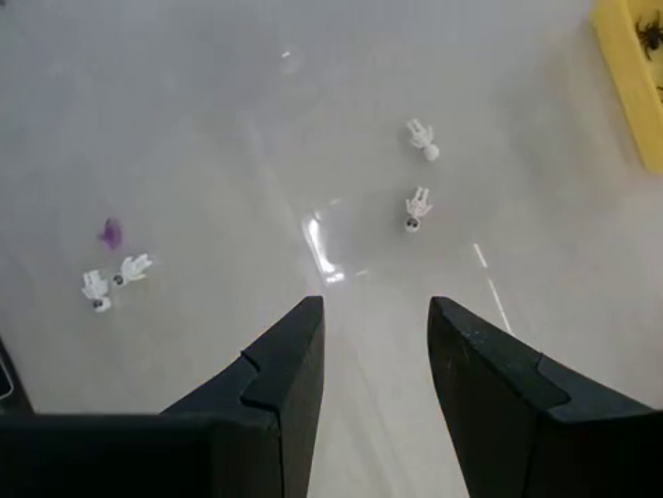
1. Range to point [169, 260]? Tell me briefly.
Estimated at 373 millimetres.
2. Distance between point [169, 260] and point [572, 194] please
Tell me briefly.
Around 322 millimetres.
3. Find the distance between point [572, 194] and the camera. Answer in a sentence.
Point [572, 194] sits about 332 millimetres away.
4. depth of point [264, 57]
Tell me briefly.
About 353 millimetres.
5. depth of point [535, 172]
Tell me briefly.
Estimated at 334 millimetres.
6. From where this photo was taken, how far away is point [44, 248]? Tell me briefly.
Close to 387 millimetres.
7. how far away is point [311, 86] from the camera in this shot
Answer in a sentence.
It's 350 millimetres away.
